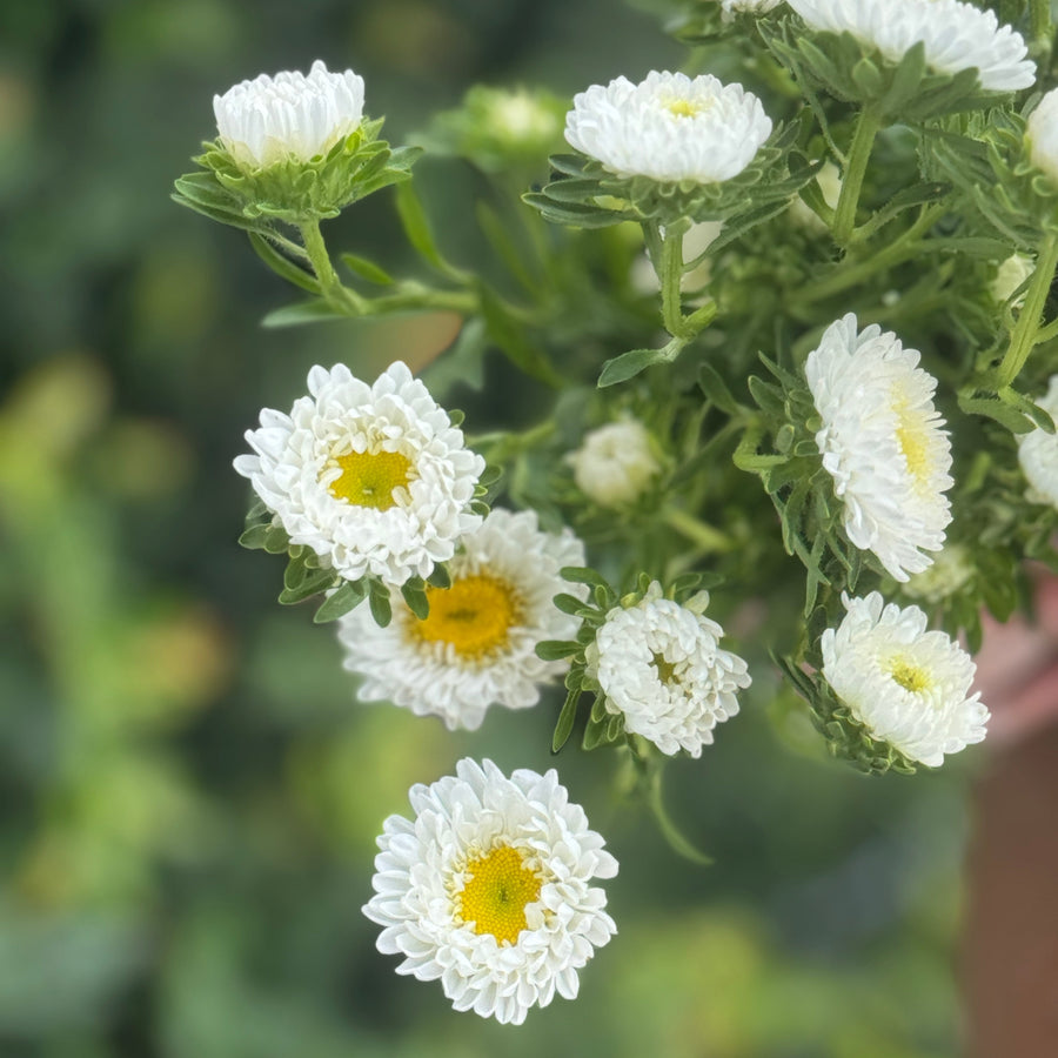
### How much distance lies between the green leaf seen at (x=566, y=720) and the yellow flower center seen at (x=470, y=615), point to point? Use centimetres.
Around 2.9cm

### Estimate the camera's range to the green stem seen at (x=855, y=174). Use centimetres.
Around 24.0cm

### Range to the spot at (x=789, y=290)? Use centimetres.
Around 28.0cm

